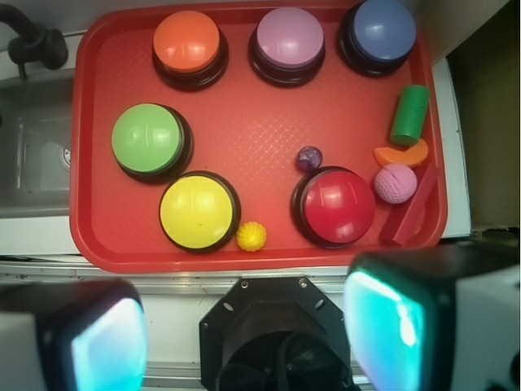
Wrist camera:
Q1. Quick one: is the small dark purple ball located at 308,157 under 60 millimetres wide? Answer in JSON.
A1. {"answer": true}

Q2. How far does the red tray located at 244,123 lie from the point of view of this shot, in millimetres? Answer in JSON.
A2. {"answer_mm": 306}

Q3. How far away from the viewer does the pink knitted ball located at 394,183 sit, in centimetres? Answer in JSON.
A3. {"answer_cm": 27.1}

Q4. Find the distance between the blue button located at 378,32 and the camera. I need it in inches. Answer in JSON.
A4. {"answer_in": 10.8}

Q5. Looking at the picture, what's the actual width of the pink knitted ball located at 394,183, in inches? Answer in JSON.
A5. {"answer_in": 1.6}

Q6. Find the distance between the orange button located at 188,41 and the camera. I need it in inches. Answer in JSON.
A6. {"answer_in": 11.0}

